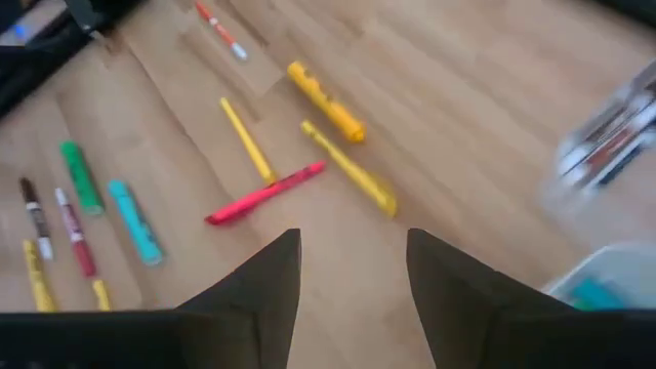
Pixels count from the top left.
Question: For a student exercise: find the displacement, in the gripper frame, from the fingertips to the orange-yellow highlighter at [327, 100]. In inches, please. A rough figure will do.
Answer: Left: 0in, up: 1in, forward: 10in

